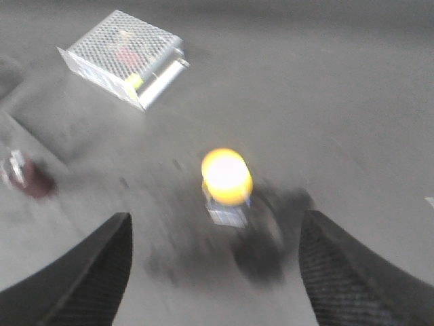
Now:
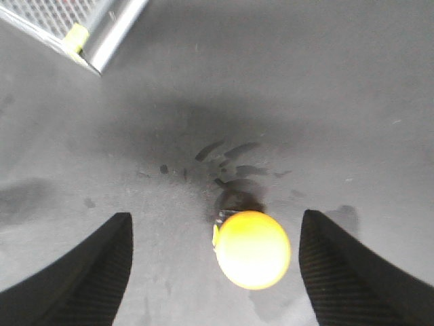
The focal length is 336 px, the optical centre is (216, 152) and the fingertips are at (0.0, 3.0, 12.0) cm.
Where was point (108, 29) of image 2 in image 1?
[153, 81]
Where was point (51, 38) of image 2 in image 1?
[119, 81]
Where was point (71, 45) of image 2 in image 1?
[130, 85]
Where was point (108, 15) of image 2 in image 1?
[154, 75]
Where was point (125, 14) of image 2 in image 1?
[164, 75]
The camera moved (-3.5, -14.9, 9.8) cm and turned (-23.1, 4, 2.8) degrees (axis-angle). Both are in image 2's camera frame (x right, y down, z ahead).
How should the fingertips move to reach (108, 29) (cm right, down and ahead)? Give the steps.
Match in image 1: (153, 81)
Lens distortion: small
Without the rotation = (153, 81) rotated by (23.1, -4, -2.8) degrees = (105, -82)
Shift in y = -82 - 29 = -111 px
Pixels from centre = -82 - 152 = -234 px
Depth = (focal length * move down - pixels from centre * move ahead) / shift = (336 * (-14.9) - (-234) * 9.8) / (-111) = (-5006.4 - (-2293.2)) / (-111) = -2713.2 / (-111) = 24.4 cm
Right of the camera = (x - centre x) * depth / focal length = (108 - 216) * 24.4 / 336 = -7.8 cm
Down from the camera = (y - centre y) * depth / focal length = (29 - 152) * 24.4 / 336 = -8.9 cm
Offset = (right, down, depth) - fingertips = (-7.8, -8.9, 24.4) - (0.0, 3.0, 12.0) = (-7.8, -11.9, 12.4) cm
Between the fingers? no
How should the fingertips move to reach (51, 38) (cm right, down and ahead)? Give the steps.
Match in image 1: (119, 81)
Lens distortion: small
Without the rotation = (119, 81) rotated by (23.1, -4, -2.8) degrees = (63, -81)
Shift in y = -81 - 38 = -119 px
Pixels from centre = -81 - 152 = -233 px
Depth = (focal length * move down - pixels from centre * move ahead) / shift = (336 * (-14.9) - (-233) * 9.8) / (-119) = (-5006.4 - (-2283.4)) / (-119) = -2723 / (-119) = 22.9 cm
Right of the camera: about -11.1 cm
Down from the camera: about -7.7 cm
Offset = (right, down, depth) - fingertips = (-11.1, -7.7, 22.9) - (0.0, 3.0, 12.0) = (-11.1, -10.7, 10.9) cm
Between the fingers? no
